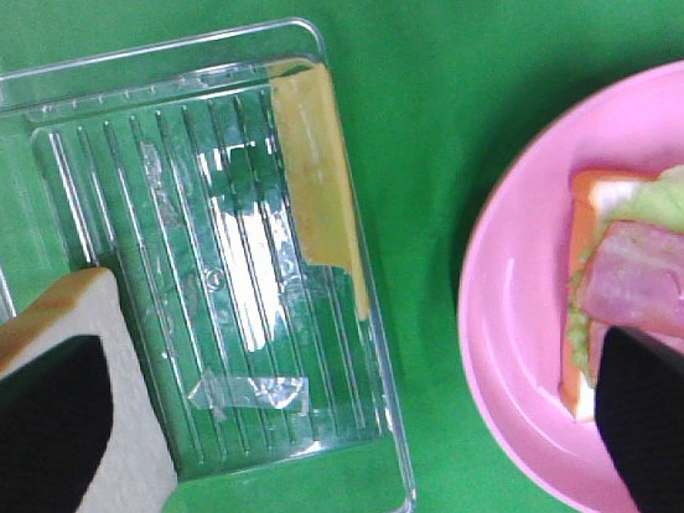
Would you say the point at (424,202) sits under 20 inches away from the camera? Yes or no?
yes
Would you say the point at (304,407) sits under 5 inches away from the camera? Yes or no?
no
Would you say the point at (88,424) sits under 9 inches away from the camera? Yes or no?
yes
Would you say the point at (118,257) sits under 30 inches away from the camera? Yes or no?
yes
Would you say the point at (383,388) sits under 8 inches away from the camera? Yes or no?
no
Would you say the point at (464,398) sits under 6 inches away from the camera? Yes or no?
no
